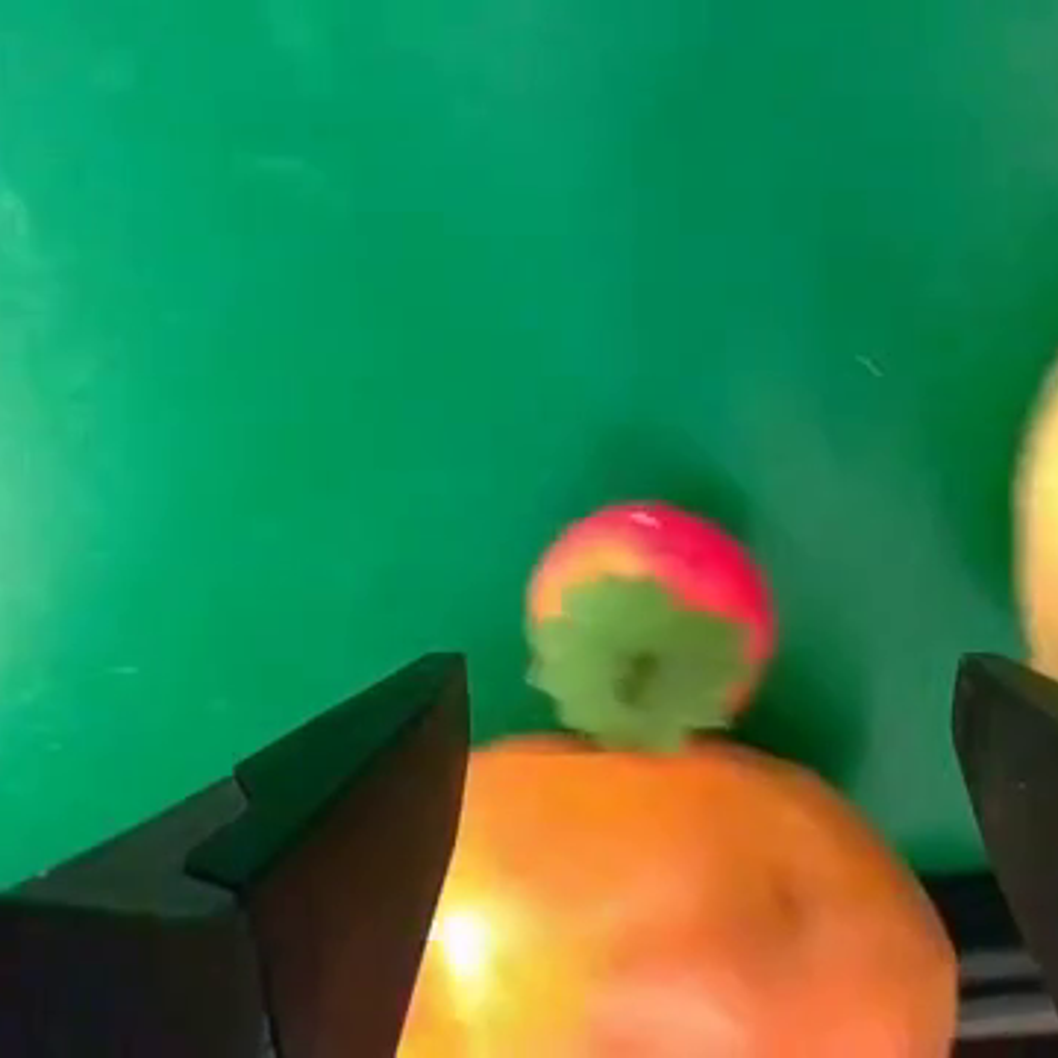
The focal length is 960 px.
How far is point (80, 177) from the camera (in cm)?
12.8
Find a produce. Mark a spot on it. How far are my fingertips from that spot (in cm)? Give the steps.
Where the fingertips would meet: pixel (726, 705), depth ≈ 11.0 cm
Produce: pixel (648, 589), depth ≈ 12.0 cm
Ahead = object depth − fingertip depth = 12.0 − 11.0 = 1.0 cm
Right of the fingertips ≈ -0.9 cm
Down from the fingertips ≈ -1.3 cm
Straight-line distance = √(ahead² + right² + down²) = √(1.0² + (-0.9)² + (-1.3)²) = 1.9 cm
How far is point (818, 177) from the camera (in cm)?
12.8
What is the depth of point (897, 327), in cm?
13.8
